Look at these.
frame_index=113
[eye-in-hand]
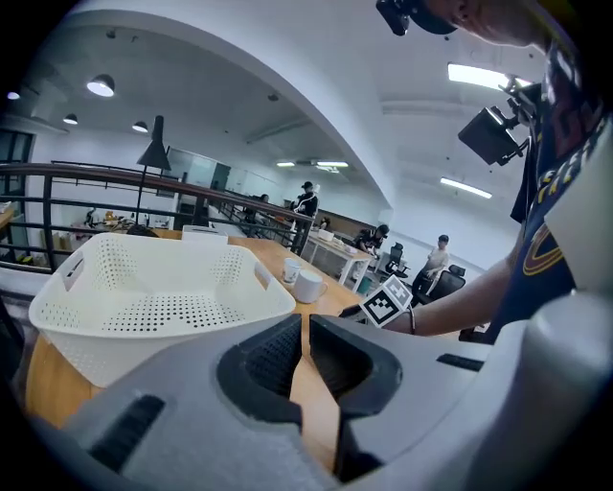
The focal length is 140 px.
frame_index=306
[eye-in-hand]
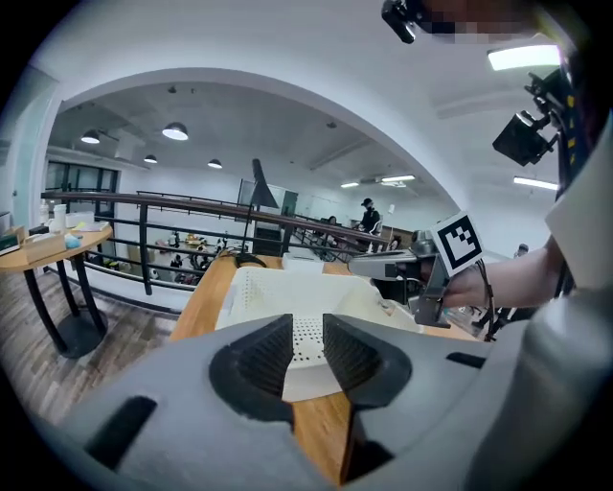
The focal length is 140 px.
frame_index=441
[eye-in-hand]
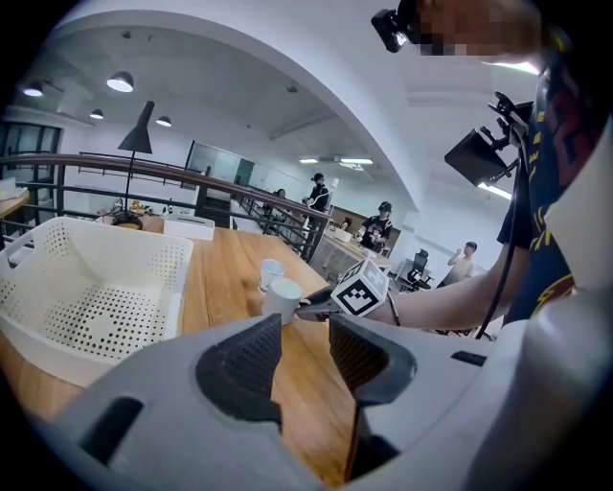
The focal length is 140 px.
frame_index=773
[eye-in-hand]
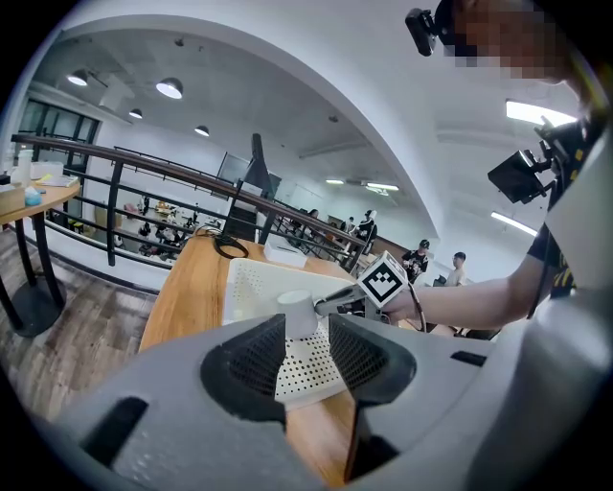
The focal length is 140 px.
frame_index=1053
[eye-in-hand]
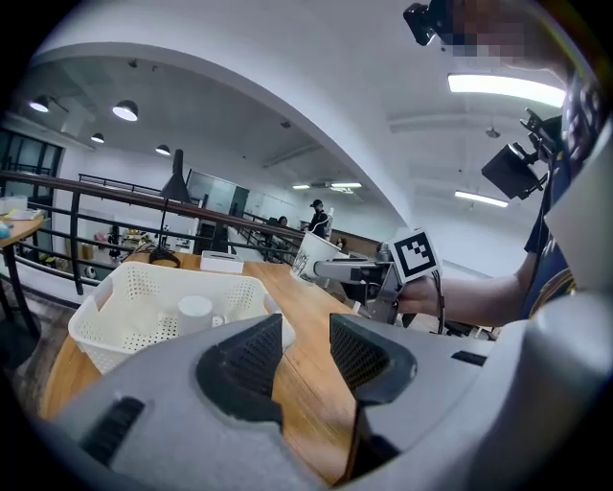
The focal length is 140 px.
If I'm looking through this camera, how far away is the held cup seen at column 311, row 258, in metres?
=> 0.25 m
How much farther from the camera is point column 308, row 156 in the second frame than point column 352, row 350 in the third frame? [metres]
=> 4.67 m
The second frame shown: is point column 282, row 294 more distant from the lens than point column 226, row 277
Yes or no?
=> No
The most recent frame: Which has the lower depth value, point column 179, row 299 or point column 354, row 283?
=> Point column 354, row 283
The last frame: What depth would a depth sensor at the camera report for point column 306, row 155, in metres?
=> 4.09 m
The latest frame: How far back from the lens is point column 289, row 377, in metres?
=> 0.26 m
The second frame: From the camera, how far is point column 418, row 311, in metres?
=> 0.17 m
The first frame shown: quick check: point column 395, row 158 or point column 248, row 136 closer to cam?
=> Point column 395, row 158
